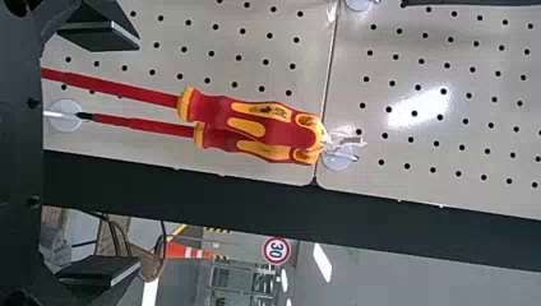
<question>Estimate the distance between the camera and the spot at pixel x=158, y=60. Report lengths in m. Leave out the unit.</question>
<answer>0.292</answer>
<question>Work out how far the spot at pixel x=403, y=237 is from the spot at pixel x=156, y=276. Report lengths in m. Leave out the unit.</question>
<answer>2.098</answer>
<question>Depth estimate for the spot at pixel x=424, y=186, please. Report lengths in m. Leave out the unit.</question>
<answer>0.303</answer>
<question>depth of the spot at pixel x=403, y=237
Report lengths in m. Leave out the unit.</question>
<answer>0.315</answer>
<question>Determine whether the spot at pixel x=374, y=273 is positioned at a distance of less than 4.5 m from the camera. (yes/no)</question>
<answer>Yes</answer>
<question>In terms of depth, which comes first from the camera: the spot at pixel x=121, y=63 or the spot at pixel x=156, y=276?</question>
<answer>spot at pixel x=121, y=63</answer>
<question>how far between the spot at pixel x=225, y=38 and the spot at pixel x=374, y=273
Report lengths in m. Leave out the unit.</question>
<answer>3.244</answer>
